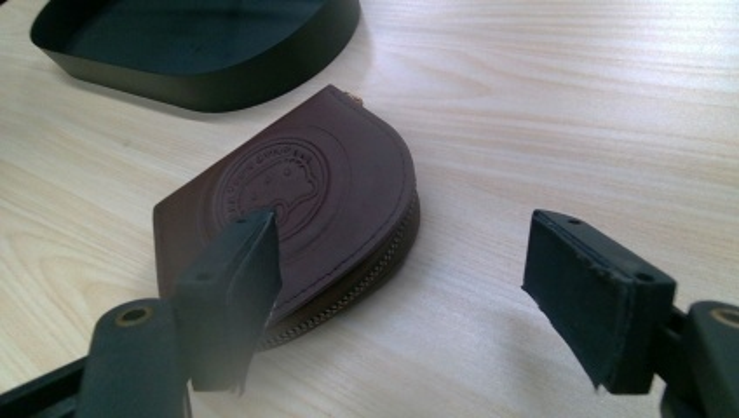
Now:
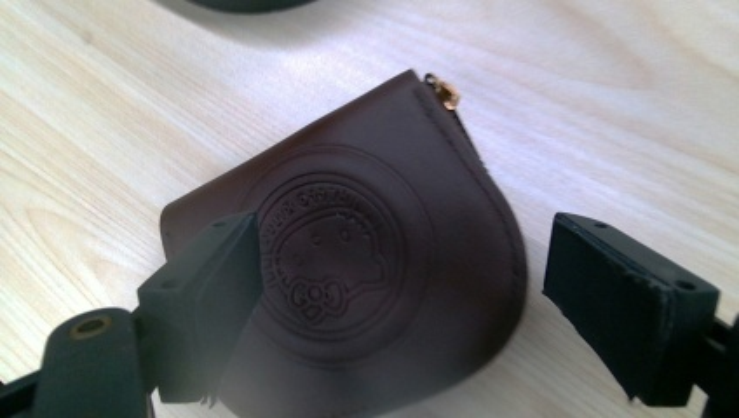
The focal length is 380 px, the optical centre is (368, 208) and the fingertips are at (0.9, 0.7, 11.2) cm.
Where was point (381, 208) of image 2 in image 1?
[311, 149]
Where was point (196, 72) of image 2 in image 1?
[197, 145]
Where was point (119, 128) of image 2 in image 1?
[134, 188]
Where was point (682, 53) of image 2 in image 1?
[502, 75]
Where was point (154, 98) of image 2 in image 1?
[165, 166]
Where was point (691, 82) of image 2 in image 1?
[513, 86]
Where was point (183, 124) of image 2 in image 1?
[183, 175]
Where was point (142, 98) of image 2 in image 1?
[156, 167]
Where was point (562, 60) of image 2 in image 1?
[433, 92]
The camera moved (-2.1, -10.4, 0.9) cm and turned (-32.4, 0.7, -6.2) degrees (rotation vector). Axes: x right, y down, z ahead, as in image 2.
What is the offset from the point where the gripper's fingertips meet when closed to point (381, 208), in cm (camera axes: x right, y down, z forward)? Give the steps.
Match in image 1: (311, 149)
Lens distortion: small
Without the rotation = (311, 149) rotated by (32.4, -0.7, 6.2) degrees = (310, -134)
Disparity in y = -134 - 208 = -342 px
Pixels from centre = -134 - 208 = -342 px
Depth = (focal length * move down - pixels from centre * move ahead) / disparity = (380 * (-10.4) - (-342) * 0.9) / (-342) = (-3952 - (-307.8)) / (-342) = -3644.2 / (-342) = 10.7 cm
Right of the camera = (x - centre x) * depth / focal length = (381 - 368) * 10.7 / 380 = 0.4 cm
Down from the camera = (y - centre y) * depth / focal length = (208 - 208) * 10.7 / 380 = 0.0 cm
From the fingertips = (right, down, depth) - fingertips = (0.4, 0.0, 10.7) - (0.9, 0.7, 11.2) = (-0.5, -0.7, -0.5) cm
If I closed now, would that point be between the fingertips? yes
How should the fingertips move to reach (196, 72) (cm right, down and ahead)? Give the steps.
Match in image 1: (197, 145)
Lens distortion: small
Without the rotation = (197, 145) rotated by (32.4, -0.7, 6.2) degrees = (156, -163)
Disparity in y = -163 - 72 = -235 px
Pixels from centre = -163 - 208 = -371 px
Depth = (focal length * move down - pixels from centre * move ahead) / disparity = (380 * (-10.4) - (-371) * 0.9) / (-235) = (-3952 - (-333.9)) / (-235) = -3618.1 / (-235) = 15.4 cm
Right of the camera ~ -7.1 cm
Down from the camera ~ -5.6 cm
From the fingertips = (right, down, depth) - fingertips = (-7.1, -5.6, 15.4) - (0.9, 0.7, 11.2) = (-8.0, -6.3, 4.2) cm
If I closed now, would that point be between the fingertips? no
